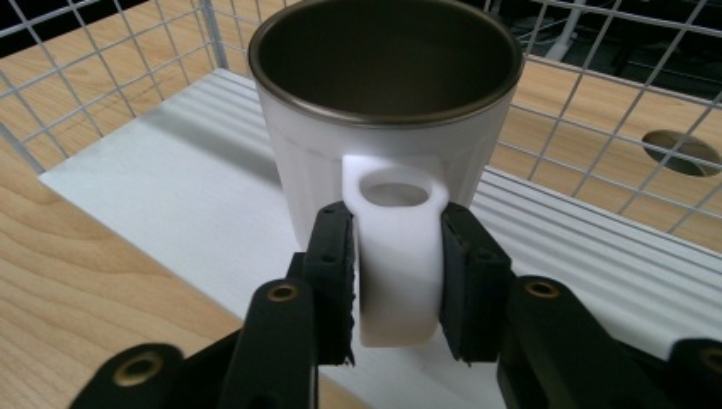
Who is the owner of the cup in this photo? The photo does not reveal that.
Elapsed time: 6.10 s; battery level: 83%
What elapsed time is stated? The stated elapsed time is 6.10 s.
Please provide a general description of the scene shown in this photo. A black two-fingered gripper is closed around the handle of a white mug with a dark, metallic-looking interior. The mug is on a flat white surface bordered by wire mesh panels. Light wood-grain surfaces are visible around it, with a round hole in the one on the right.
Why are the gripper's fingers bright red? The gripper's fingers are black, not bright red.
depth of the mug at x=387, y=128
(in millimeters) A rough figure will do. Format: JSON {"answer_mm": 78}
distance camera the point at x=564, y=208
(in millimeters) A rough figure will do. Format: JSON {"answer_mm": 207}
